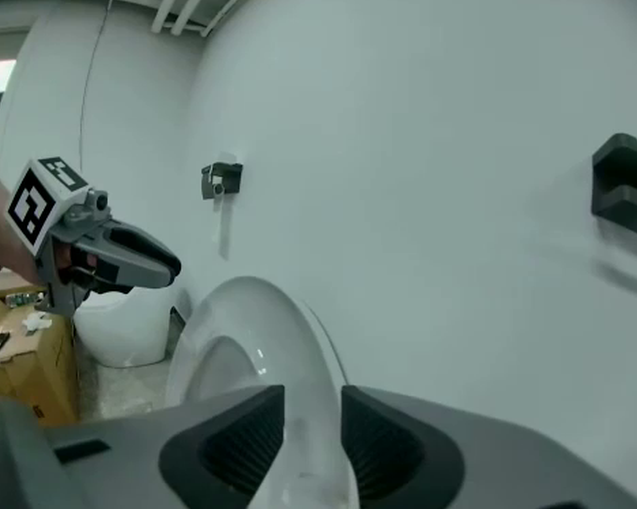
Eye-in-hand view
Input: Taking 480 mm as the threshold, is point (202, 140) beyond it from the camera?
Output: yes
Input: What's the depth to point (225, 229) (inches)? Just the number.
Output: 33.9
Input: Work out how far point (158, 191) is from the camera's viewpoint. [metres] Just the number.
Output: 1.361
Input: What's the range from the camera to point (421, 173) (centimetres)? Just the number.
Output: 37.6
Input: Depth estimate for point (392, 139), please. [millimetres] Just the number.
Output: 411
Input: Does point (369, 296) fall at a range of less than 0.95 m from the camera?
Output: yes
